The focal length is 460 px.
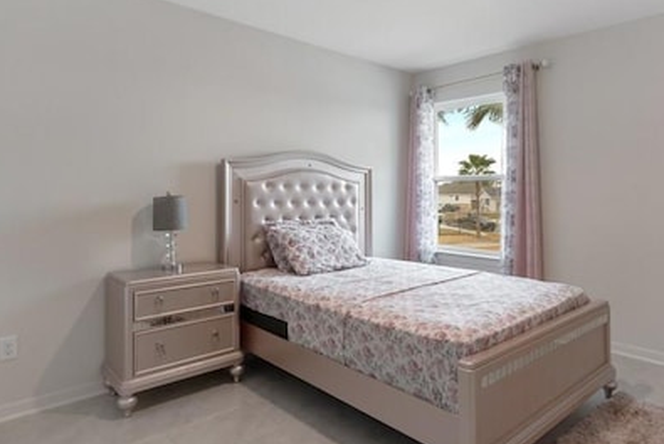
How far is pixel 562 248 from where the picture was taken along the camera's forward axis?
361 centimetres

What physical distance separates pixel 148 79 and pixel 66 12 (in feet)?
1.80

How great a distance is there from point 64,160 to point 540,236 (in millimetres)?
3390

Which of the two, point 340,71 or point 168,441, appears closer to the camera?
point 168,441

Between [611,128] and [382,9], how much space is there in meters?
1.92

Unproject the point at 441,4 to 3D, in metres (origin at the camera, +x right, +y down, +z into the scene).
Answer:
(0.74, -1.47, 2.95)

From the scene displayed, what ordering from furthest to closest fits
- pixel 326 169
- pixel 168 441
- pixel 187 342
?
pixel 326 169
pixel 187 342
pixel 168 441

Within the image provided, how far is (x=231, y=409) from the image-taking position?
8.86ft

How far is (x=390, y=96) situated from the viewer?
14.9 feet

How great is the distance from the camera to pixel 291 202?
3713 mm

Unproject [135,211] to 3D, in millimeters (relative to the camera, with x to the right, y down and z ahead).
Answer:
(-1225, -82, 3006)

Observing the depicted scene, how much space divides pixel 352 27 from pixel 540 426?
114 inches

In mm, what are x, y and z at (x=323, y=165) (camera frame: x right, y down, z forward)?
(-58, -496, 3936)

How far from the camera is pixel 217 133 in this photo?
335 centimetres

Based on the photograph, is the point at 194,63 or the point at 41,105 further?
the point at 194,63

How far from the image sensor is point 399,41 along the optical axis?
3716 mm

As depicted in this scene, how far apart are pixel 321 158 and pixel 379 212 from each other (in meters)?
0.95

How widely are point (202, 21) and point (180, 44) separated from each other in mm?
255

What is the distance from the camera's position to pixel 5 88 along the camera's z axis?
100 inches

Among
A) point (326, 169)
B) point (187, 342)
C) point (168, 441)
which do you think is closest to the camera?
point (168, 441)

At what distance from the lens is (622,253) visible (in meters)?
3.27

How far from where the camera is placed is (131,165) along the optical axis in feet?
9.76

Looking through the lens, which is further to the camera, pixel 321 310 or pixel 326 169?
pixel 326 169
